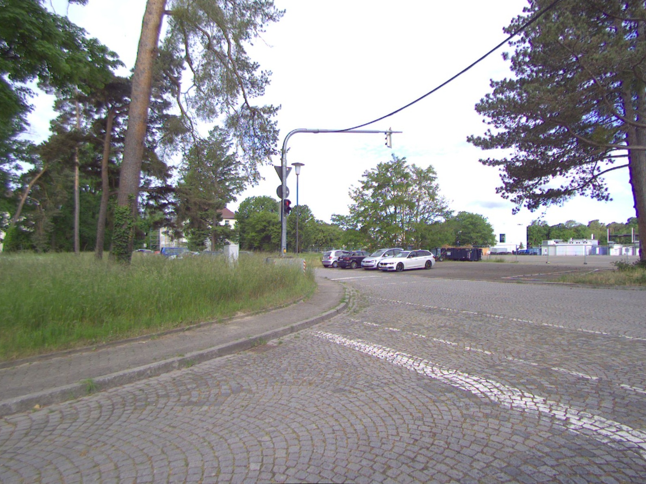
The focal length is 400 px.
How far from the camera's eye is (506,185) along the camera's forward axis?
24.8 meters

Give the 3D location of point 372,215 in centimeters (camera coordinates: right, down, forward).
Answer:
(477, -249, 3908)

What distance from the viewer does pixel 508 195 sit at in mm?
26372

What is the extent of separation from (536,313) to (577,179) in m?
19.6

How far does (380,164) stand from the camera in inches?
1582

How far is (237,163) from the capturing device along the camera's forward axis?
11401 mm

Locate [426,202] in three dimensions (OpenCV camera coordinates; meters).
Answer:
(10.44, -3.88, 40.73)

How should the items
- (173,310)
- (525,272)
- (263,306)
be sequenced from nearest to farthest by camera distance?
(173,310), (263,306), (525,272)

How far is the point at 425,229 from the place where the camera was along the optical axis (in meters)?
41.1

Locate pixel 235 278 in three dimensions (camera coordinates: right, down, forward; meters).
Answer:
(-2.14, 0.86, 9.64)

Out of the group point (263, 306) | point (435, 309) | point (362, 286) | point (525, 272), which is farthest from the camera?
point (525, 272)

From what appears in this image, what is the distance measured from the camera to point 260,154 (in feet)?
45.2

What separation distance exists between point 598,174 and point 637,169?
4378 millimetres

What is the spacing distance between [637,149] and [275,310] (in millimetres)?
22659

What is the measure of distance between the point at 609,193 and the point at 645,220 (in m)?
6.80

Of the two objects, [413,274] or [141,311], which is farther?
[413,274]

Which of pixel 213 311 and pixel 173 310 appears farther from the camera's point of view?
pixel 213 311

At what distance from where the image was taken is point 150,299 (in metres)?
7.35

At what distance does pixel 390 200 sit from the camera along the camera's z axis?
122 ft

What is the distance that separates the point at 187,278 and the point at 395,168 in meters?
32.6

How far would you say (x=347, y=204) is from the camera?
138 ft

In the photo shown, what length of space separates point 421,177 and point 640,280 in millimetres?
25534

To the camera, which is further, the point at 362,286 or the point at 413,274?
the point at 413,274
